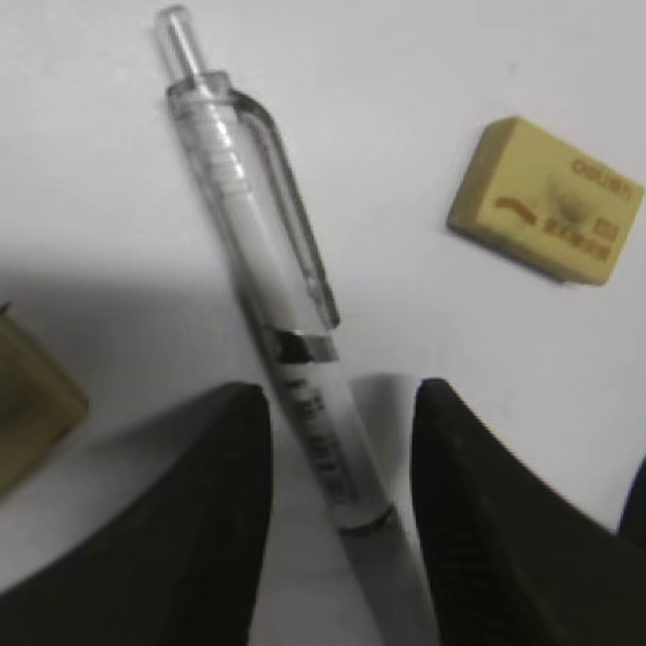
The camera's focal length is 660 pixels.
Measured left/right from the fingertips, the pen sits 1.2 centimetres to the left.
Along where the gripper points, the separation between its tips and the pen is 0.7 centimetres.
